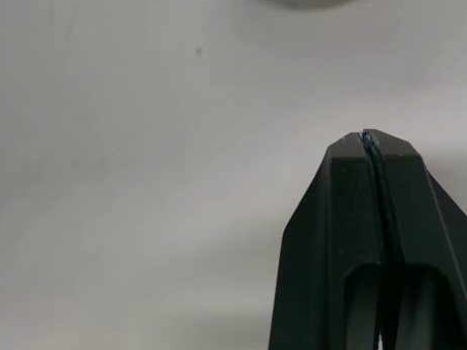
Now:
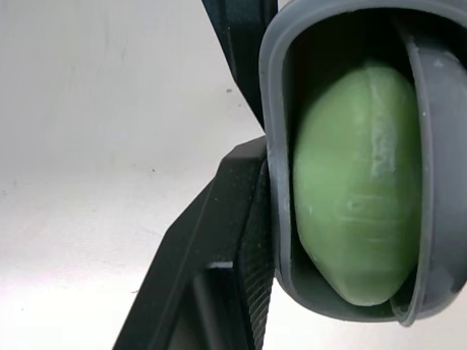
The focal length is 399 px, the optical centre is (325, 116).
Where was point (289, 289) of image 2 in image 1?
moved
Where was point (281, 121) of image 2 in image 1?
moved
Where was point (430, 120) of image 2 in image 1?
out of view
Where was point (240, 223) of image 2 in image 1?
on the gripper
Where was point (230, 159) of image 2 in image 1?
on the gripper
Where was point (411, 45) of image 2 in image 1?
moved
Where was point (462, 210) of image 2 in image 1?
out of view
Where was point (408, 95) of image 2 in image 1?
moved
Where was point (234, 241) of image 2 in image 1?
on the gripper
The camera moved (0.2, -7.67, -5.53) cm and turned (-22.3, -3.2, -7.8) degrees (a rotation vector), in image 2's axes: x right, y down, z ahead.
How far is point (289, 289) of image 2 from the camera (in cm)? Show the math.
Same point in image 1: it moved, so can't triangulate
Depth by eye ≈ 7.2 cm
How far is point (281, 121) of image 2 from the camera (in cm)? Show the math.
Same point in image 1: it moved, so can't triangulate
Depth by eye ≈ 6.5 cm
